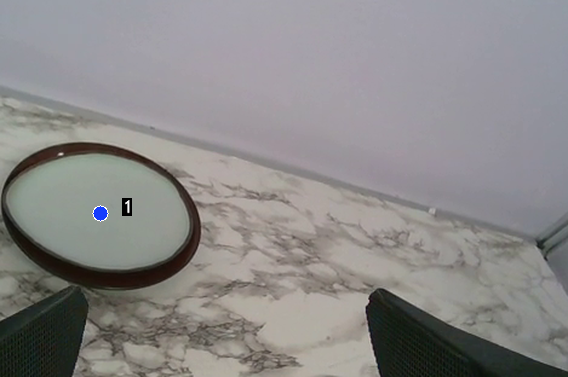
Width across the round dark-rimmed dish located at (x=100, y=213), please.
My estimate is 7.9 inches.
